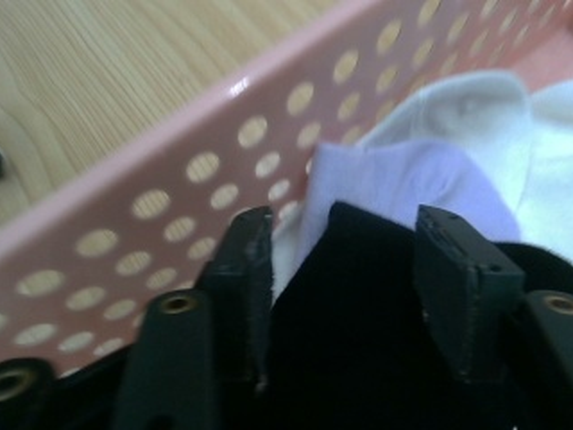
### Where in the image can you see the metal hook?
no metal hook in view

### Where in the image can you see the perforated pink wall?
(201, 169)

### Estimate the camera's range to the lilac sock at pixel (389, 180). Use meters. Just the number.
0.131

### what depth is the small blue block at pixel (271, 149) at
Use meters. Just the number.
no small blue block in view

